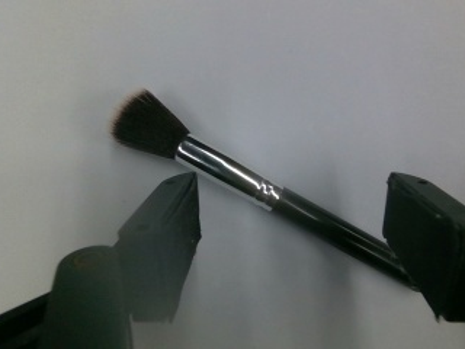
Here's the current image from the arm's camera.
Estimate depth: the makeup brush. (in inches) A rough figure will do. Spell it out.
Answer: five inches
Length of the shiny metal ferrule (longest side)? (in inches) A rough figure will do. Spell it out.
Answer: two inches
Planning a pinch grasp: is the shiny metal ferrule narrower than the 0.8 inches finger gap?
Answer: yes
